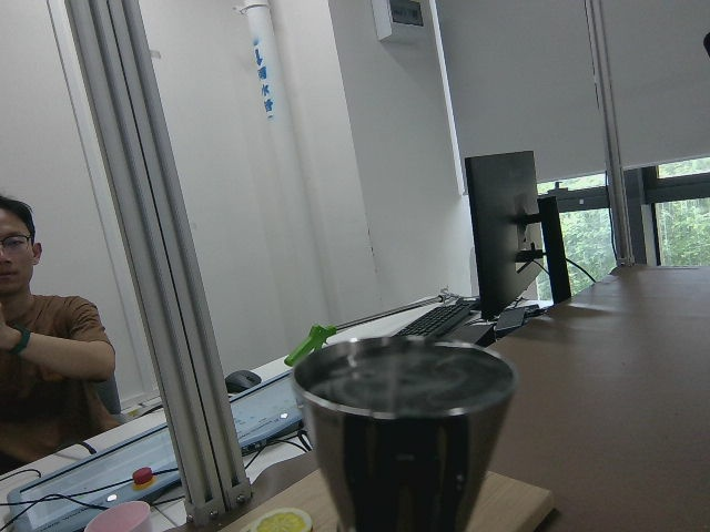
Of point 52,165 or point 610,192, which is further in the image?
point 52,165

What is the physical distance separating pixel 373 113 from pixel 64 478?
6.771ft

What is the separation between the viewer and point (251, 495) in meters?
0.57

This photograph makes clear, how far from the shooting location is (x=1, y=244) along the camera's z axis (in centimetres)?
124.7

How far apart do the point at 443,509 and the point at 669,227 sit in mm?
2930

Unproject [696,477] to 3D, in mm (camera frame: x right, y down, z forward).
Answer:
(320, 196, 482)

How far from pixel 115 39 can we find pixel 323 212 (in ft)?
7.04

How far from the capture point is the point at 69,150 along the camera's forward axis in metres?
2.21

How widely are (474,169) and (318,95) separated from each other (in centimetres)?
170.9

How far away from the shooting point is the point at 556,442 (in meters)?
0.59

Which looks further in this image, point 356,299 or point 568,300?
point 356,299

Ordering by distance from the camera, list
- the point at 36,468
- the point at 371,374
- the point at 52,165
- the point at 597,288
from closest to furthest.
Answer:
the point at 371,374 → the point at 36,468 → the point at 597,288 → the point at 52,165

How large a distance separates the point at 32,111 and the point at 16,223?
1.11 m

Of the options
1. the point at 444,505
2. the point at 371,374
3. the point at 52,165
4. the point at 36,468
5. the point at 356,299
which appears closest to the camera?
the point at 444,505

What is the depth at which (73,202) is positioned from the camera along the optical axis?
2220 millimetres

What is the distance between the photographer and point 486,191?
3.281 feet

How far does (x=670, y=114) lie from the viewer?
2265 millimetres

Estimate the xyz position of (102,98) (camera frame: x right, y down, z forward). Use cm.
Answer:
(-24.0, -16.2, 48.9)

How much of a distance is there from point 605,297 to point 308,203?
70.64 inches

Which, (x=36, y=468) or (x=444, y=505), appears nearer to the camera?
(x=444, y=505)

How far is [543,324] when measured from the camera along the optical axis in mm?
1017

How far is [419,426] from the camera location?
0.316 feet

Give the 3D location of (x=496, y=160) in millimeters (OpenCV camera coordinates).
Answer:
(292, -226, 1069)
